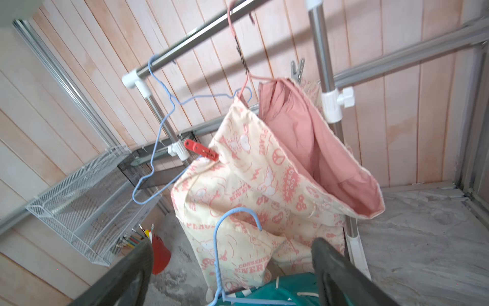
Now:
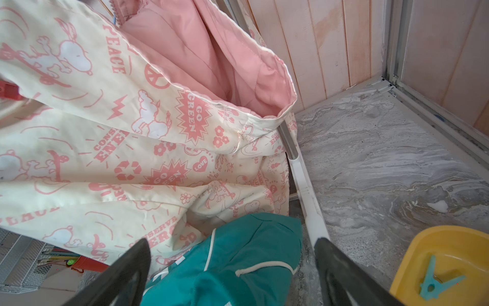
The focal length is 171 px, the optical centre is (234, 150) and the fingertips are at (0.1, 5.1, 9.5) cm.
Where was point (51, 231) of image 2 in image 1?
[207, 239]
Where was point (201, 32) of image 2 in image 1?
[310, 136]
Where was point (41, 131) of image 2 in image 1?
[219, 179]
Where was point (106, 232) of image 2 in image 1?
[230, 251]
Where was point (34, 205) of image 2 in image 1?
[206, 221]
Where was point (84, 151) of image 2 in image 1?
[228, 193]
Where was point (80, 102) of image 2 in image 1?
[242, 169]
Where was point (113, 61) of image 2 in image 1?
[260, 147]
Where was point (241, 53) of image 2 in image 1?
[340, 161]
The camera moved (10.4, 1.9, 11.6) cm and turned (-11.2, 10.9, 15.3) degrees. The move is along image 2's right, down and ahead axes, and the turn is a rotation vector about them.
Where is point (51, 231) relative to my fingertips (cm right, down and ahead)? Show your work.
Match in image 1: (207, 239)
Lens distortion: small
With the camera's turn undone = (207, 239) rotated by (11.2, -10.9, -15.3) degrees = (196, 210)
Shift in x = 196 - 51 = 145 px
Pixels from centre = 196 - 234 = -38 px
Depth = (focal length * move right - pixels from centre * move ahead) / shift = (171 * 10.4 - (-38) * 11.6) / 145 = (1778.4 - (-440.8)) / 145 = 2219.2 / 145 = 15.3 cm
Right of the camera ≈ -16.4 cm
Down from the camera ≈ 6.8 cm
From the fingertips = (right, down, depth) - fingertips = (-16.4, 6.8, 15.3) - (0.1, 5.1, 9.5) = (-16.5, 1.7, 5.8) cm
Between the fingers? no
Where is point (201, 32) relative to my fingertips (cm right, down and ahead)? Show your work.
Match in image 1: (310, 136)
Lens distortion: small
With the camera's turn undone = (310, 136) rotated by (11.2, -10.9, -15.3) degrees = (266, 88)
Shift in x = 266 - 201 = 65 px
Pixels from centre = 266 - 234 = 32 px
Depth = (focal length * move right - pixels from centre * move ahead) / shift = (171 * 10.4 - 32 * 11.6) / 65 = (1778.4 - 371.2) / 65 = 1407.2 / 65 = 21.6 cm
Right of the camera ≈ -4.2 cm
Down from the camera ≈ -13.9 cm
From the fingertips = (right, down, depth) - fingertips = (-4.2, -13.9, 21.6) - (0.1, 5.1, 9.5) = (-4.3, -19.0, 12.1) cm
Between the fingers? no
